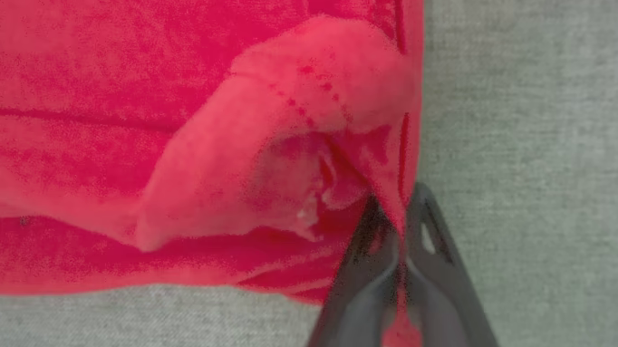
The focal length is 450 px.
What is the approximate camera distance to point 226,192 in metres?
0.099

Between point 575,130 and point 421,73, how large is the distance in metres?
0.041

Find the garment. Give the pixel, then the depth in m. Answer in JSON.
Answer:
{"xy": [43, 29], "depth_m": 0.118}

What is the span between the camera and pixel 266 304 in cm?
12.8

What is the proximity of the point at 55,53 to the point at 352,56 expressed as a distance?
0.074 m

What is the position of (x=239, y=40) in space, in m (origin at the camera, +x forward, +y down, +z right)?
(0.110, -0.031, -0.016)

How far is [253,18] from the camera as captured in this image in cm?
10.8

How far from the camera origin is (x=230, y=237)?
119 millimetres

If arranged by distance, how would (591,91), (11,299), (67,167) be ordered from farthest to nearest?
(11,299) > (67,167) > (591,91)

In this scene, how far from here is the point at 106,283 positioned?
0.438ft

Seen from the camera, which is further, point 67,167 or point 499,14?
point 67,167

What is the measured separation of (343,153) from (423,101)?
23 millimetres

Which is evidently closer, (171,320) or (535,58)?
(535,58)

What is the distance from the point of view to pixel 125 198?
11.8 centimetres

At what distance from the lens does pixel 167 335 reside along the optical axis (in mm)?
138

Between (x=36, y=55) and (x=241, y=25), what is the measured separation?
2.00 inches

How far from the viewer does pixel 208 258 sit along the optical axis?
123 millimetres

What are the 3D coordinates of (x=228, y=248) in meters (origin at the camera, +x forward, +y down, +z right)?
(0.121, 0.019, -0.020)
